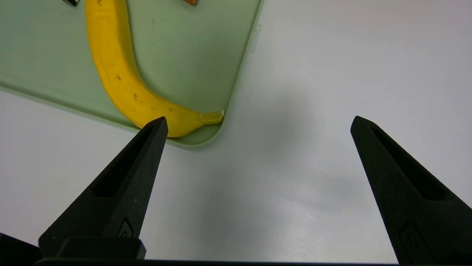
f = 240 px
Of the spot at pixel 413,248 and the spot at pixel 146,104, the spot at pixel 413,248 is higher.
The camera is 0.233m above the tabletop.
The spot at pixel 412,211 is 0.157m above the tabletop.
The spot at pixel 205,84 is 0.000m above the tabletop.
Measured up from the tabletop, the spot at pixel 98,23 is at 0.039m.
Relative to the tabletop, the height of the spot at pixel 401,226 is 0.151m.
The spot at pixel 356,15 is 0.000m above the tabletop.
